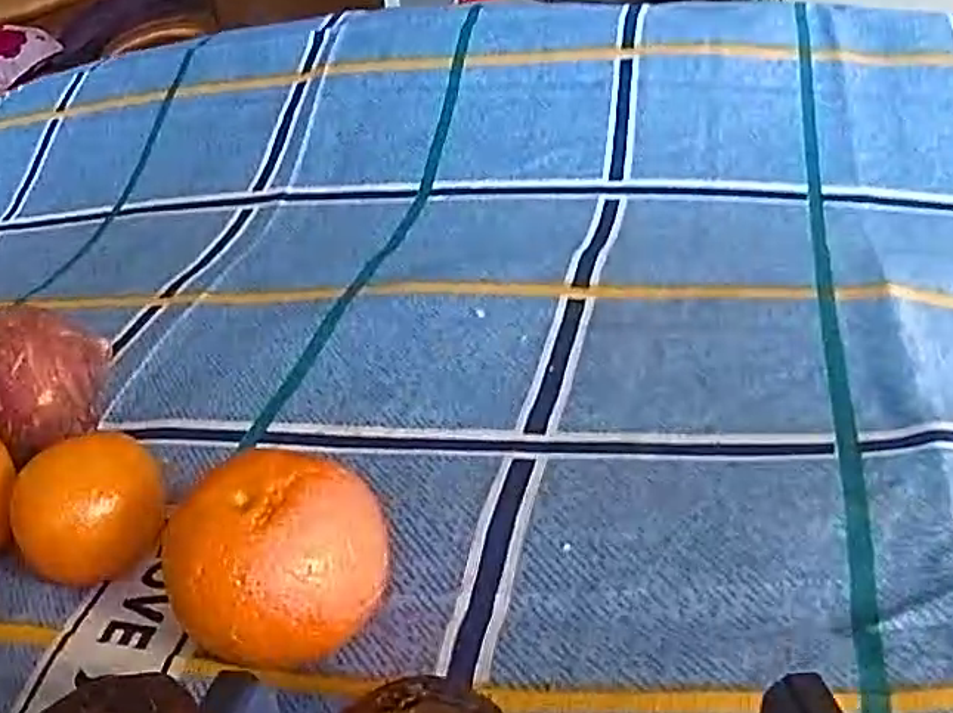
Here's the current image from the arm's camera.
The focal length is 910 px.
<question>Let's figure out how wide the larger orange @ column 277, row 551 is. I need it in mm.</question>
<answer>45</answer>
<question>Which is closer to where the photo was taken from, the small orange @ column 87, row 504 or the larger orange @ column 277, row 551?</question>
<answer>larger orange</answer>
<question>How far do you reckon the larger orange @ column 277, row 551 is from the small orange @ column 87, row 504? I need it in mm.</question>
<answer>61</answer>
